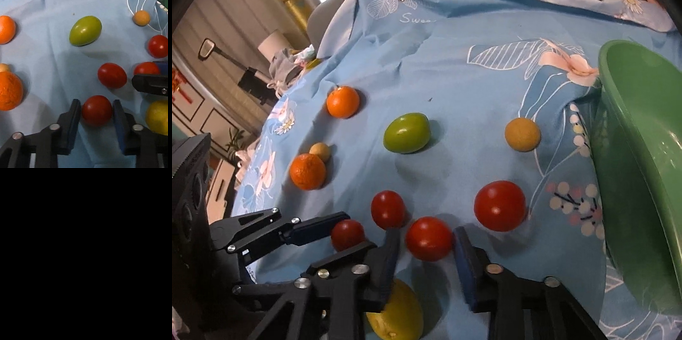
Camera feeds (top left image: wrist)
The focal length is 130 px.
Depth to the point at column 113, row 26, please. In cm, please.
16.9
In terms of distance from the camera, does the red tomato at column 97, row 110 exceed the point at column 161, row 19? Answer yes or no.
No.
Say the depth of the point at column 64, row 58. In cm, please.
15.3
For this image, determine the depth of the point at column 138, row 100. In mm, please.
127
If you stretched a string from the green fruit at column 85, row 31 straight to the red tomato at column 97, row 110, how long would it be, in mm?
90
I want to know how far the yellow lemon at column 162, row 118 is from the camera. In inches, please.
3.6
